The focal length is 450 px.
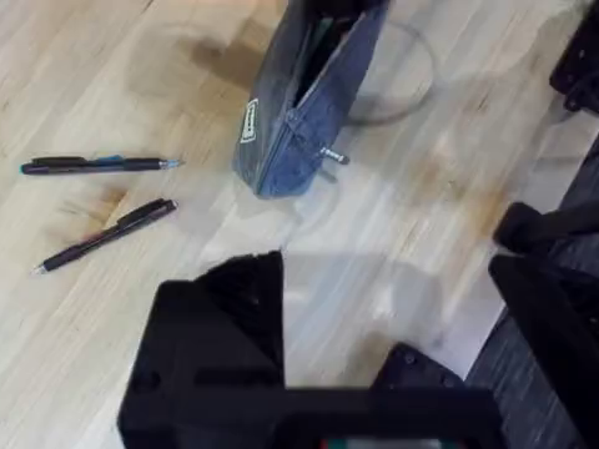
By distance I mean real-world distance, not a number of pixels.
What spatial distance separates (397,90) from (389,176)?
3.47 inches

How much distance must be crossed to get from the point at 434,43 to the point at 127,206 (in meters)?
0.34

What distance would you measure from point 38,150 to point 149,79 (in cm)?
12.5

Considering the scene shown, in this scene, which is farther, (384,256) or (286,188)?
(384,256)

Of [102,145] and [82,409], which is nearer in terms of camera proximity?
[82,409]

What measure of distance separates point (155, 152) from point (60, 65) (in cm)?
12.8

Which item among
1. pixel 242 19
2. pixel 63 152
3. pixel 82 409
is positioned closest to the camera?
pixel 82 409

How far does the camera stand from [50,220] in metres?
0.41

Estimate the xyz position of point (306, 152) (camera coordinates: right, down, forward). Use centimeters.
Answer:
(0.6, -6.0, 38.2)

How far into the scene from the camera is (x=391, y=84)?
0.46 meters

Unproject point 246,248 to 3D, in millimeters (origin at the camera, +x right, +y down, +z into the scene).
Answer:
(-50, 23, 424)

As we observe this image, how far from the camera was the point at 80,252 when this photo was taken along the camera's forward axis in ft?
1.34

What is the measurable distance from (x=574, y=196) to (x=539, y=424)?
1041 mm

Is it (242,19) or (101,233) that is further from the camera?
(242,19)

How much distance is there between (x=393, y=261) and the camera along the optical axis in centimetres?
43.2

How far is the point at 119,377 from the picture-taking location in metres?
0.40

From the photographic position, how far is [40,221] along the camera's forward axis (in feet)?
1.36

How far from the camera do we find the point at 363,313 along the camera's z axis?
1.389 feet

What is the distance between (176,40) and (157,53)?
22 mm

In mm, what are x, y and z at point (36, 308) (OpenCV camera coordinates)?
(-238, 76, 403)

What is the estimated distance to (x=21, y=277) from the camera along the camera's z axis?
0.41 meters

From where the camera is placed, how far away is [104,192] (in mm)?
422

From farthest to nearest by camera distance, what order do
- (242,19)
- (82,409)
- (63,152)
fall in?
(242,19) > (63,152) > (82,409)
